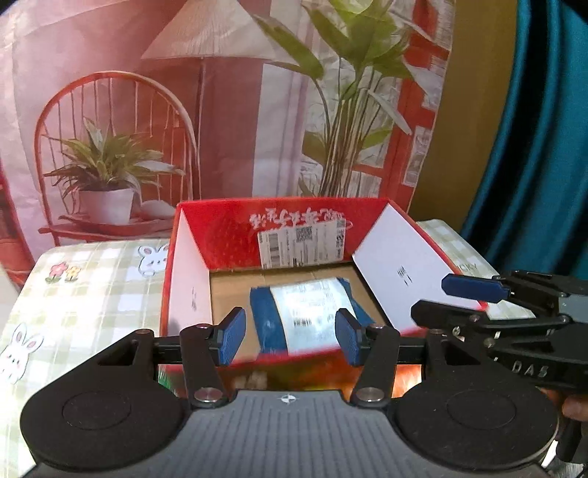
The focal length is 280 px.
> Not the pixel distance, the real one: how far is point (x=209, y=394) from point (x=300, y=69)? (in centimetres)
50.9 centimetres
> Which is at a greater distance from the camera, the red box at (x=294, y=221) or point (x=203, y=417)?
The red box at (x=294, y=221)
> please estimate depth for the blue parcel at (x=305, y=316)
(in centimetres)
30.5 centimetres
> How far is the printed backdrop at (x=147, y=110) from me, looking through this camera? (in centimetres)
41.3 centimetres
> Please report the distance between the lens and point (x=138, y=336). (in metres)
0.088 metres
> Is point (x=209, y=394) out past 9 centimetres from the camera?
No
